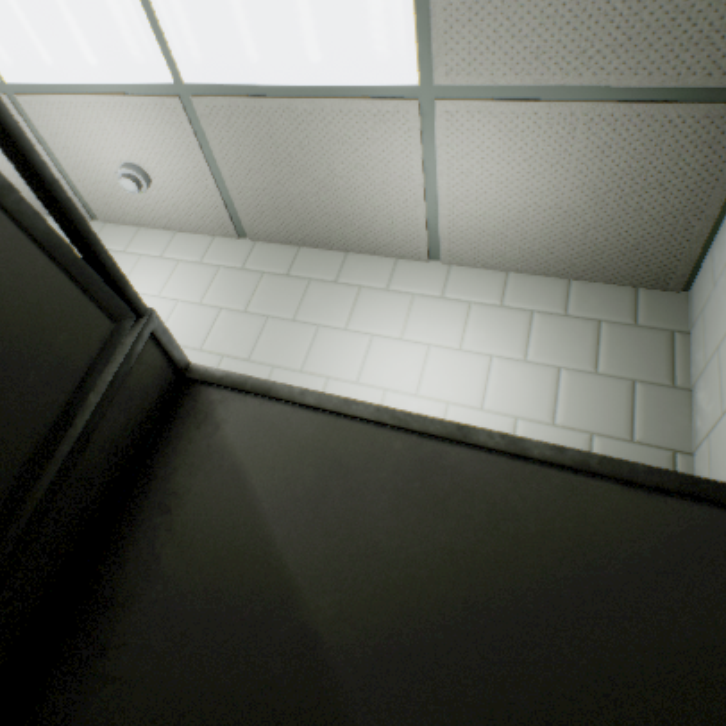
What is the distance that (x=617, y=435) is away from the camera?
85.9 inches

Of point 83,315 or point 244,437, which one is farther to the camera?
point 244,437

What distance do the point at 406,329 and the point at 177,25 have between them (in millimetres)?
1508

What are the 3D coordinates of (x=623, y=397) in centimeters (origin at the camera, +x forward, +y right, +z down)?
(225, 93, 11)

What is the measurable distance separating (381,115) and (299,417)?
145 centimetres

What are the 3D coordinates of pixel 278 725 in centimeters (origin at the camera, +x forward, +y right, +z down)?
(79, -12, 46)

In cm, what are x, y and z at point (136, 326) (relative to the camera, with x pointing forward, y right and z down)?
(92, -38, -6)

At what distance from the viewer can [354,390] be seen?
239cm

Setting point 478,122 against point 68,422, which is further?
point 478,122

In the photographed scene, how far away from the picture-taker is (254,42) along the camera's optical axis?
74.2 inches

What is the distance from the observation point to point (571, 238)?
2337 mm

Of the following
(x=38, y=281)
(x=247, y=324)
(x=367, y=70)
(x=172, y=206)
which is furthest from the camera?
(x=172, y=206)

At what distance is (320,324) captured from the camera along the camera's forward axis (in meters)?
2.58

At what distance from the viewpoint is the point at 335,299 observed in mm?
2641

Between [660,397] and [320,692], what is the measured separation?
1837 mm

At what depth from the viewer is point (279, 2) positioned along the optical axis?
1.74 metres

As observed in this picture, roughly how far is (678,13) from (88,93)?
2.22 m

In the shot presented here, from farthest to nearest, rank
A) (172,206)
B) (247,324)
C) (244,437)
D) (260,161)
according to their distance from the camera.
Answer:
(172,206), (247,324), (260,161), (244,437)

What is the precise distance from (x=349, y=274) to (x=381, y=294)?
0.66ft

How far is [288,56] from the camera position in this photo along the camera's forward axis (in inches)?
75.0

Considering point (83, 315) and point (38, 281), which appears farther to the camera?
point (83, 315)

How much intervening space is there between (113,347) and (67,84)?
2088mm

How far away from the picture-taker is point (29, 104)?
2447 mm
